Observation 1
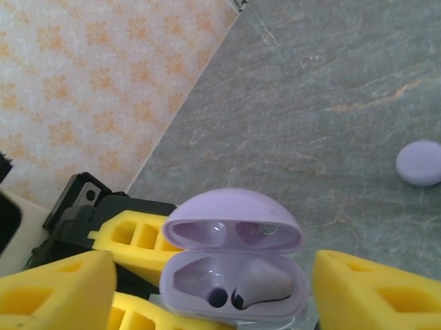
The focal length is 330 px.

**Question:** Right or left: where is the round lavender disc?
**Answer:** right

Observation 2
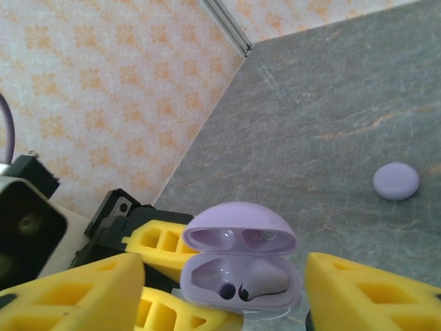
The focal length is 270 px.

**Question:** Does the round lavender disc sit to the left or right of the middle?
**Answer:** right

